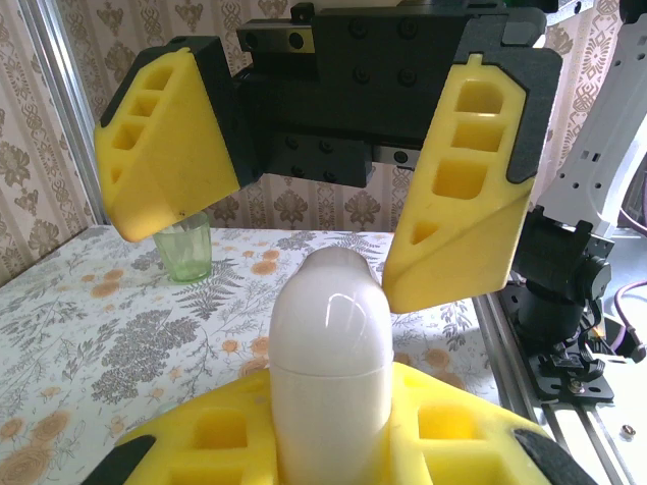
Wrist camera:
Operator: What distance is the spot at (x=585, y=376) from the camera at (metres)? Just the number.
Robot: 0.391
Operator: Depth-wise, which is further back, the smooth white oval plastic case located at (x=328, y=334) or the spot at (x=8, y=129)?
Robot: spot at (x=8, y=129)
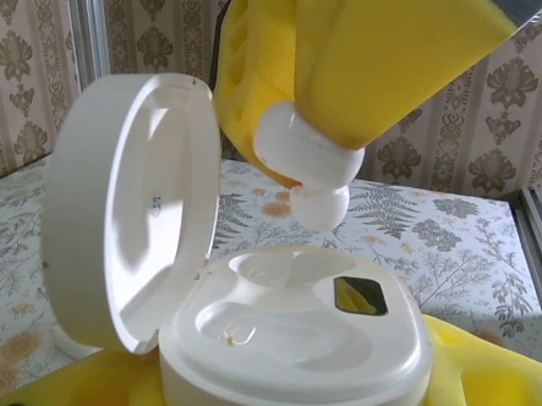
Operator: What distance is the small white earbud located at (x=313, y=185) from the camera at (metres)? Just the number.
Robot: 0.091
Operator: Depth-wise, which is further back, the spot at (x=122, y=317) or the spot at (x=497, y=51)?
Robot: spot at (x=497, y=51)
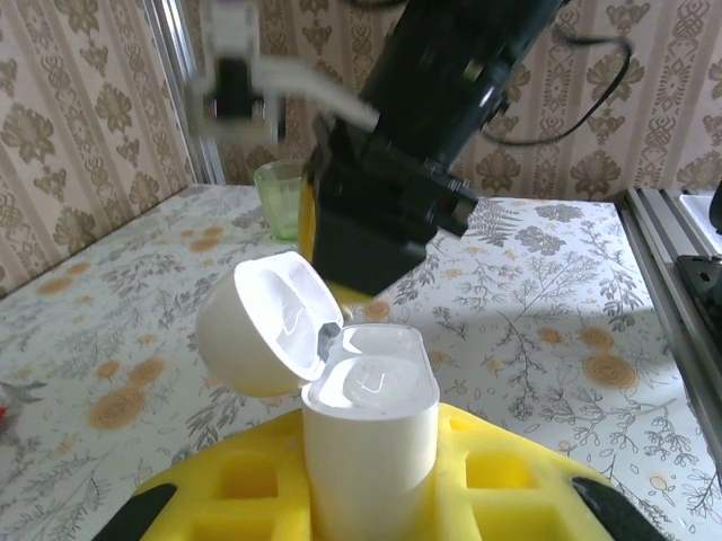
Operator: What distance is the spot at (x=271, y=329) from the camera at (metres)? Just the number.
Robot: 0.063
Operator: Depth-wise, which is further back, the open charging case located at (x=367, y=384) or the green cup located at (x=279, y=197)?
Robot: green cup
